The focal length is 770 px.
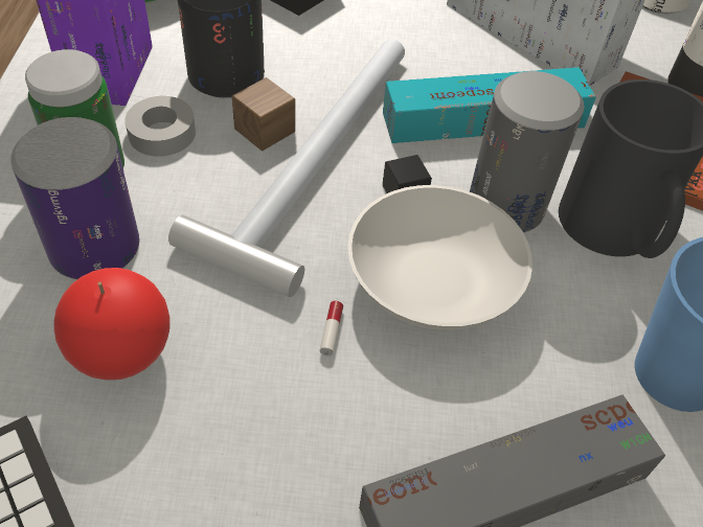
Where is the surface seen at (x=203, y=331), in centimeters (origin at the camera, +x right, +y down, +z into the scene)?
(-11.2, 5.2, 57.2)

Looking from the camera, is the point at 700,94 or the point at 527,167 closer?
the point at 527,167

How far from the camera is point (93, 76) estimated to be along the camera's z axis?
586 mm

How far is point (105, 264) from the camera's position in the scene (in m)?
0.583

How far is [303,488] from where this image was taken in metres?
0.501

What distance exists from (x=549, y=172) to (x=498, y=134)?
51mm

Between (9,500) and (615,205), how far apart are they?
478 mm

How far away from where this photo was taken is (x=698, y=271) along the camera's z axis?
537 millimetres

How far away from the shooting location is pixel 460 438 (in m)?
0.530

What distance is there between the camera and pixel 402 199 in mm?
628

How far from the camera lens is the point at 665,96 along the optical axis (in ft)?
1.998

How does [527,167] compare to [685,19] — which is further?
[685,19]

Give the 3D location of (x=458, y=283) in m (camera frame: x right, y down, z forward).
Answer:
(0.084, 0.016, 0.610)

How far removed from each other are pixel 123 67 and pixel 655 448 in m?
0.549

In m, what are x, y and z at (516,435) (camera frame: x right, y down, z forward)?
(0.105, 0.110, 0.494)

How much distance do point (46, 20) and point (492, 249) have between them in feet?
1.423

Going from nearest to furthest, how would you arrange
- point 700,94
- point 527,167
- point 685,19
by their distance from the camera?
point 527,167, point 700,94, point 685,19

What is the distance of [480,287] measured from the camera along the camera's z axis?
0.609 metres

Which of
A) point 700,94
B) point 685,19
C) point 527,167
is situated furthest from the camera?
point 685,19

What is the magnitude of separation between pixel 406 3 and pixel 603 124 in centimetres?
36.6

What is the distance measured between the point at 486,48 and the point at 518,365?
1.276ft

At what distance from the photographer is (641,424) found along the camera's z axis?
1.658 ft
